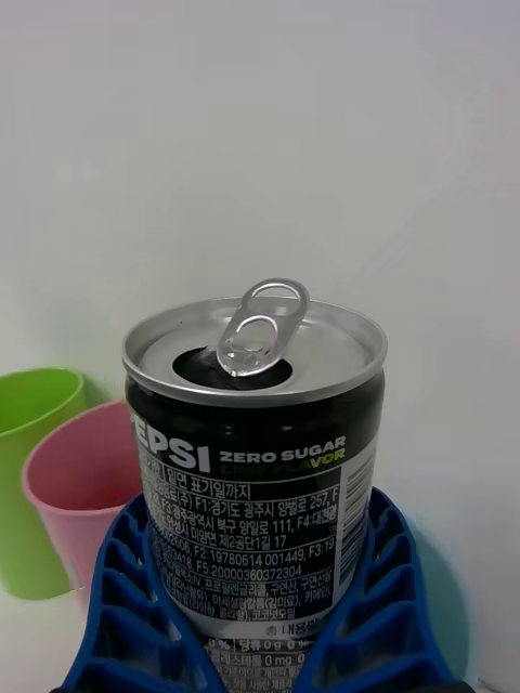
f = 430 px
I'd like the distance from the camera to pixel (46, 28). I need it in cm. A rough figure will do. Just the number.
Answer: 34
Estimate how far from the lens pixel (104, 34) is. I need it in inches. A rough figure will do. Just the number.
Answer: 12
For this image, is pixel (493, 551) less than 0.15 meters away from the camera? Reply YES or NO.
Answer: NO
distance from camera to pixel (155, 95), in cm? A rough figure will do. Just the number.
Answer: 31
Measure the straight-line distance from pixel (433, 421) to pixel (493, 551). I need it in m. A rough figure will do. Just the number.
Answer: 0.11
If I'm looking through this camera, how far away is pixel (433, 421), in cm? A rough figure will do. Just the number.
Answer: 30
